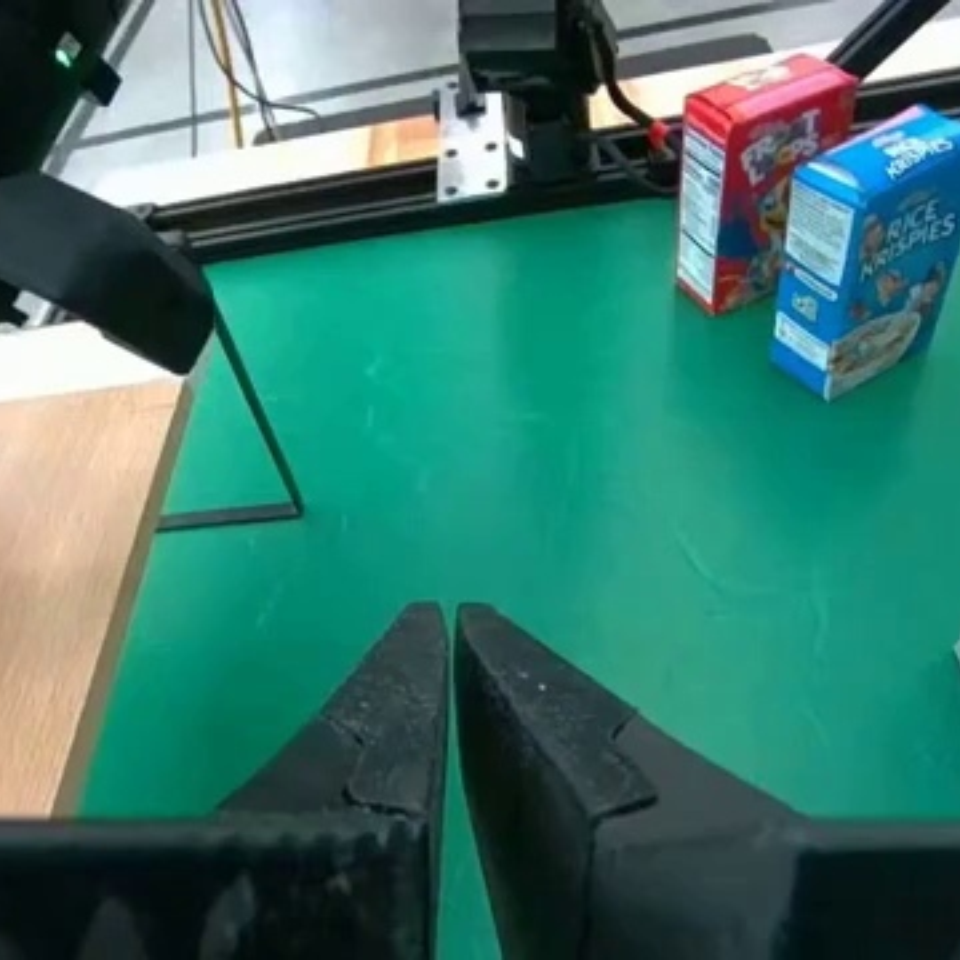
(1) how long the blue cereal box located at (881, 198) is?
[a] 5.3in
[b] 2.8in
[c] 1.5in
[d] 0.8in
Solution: a
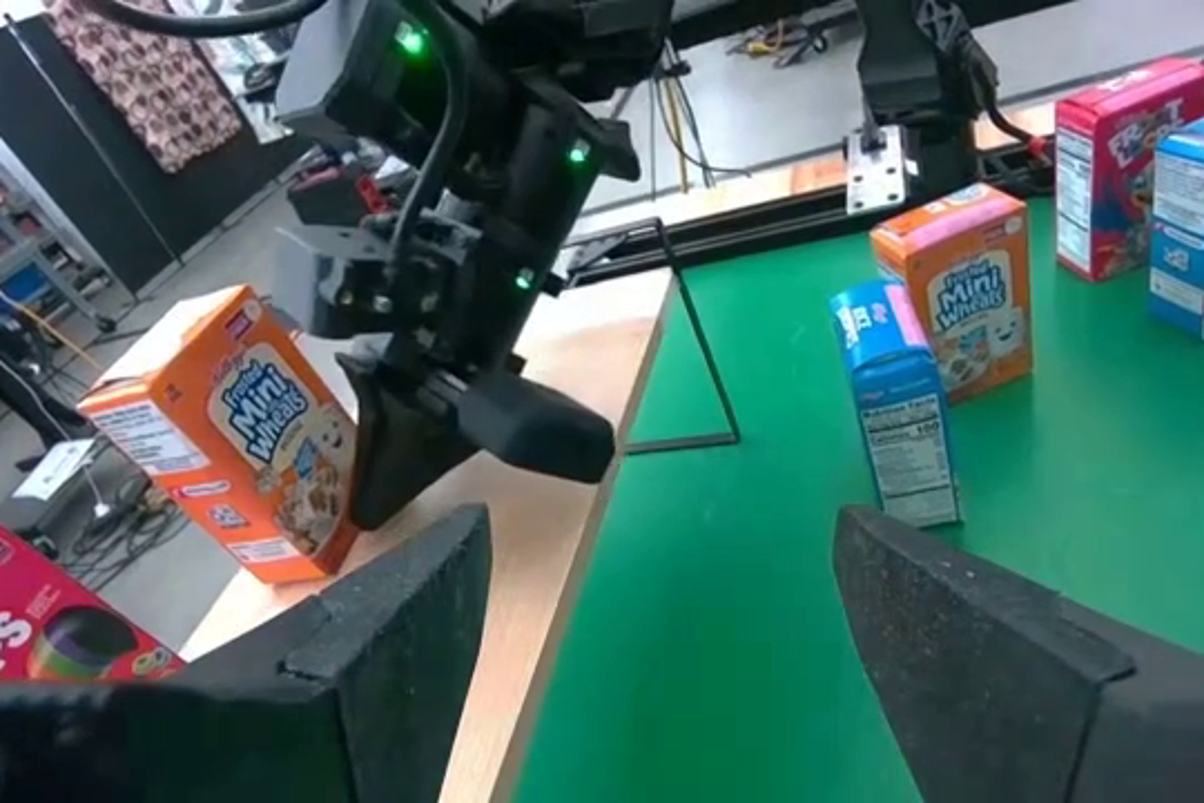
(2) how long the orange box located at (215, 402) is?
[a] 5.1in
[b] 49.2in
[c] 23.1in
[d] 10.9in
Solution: a
